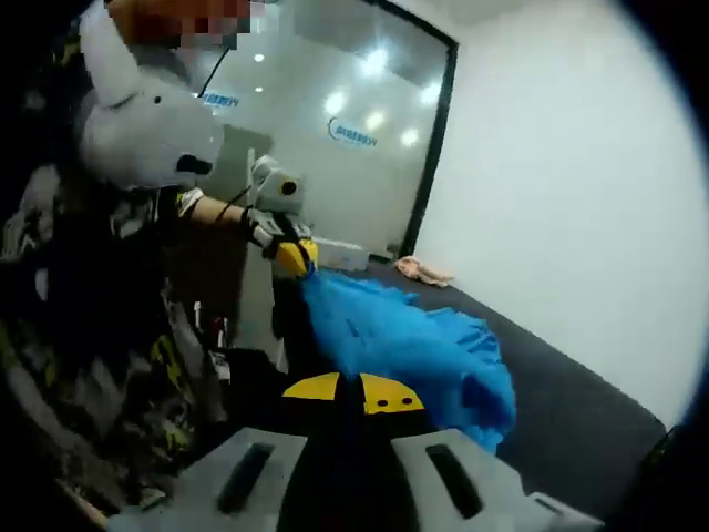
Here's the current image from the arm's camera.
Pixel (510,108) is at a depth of 0.641 meters.
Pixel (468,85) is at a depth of 0.855 meters.
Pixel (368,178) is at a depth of 1.029 meters.
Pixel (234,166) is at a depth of 0.809 meters.
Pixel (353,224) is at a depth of 1.079 meters.
